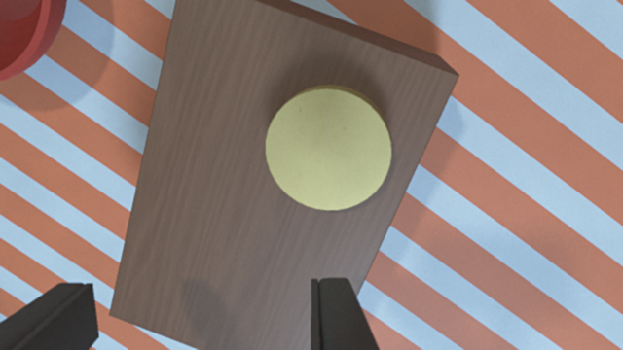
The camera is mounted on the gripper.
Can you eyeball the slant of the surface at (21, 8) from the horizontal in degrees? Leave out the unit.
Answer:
0
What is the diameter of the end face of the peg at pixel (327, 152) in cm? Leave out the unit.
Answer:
4.3
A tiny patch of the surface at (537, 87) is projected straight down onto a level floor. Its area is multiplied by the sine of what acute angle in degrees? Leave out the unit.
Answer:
90
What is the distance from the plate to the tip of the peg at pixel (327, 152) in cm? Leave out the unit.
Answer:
0.9
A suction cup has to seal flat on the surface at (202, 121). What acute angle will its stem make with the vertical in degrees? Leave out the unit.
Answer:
0
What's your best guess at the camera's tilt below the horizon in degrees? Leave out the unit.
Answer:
68
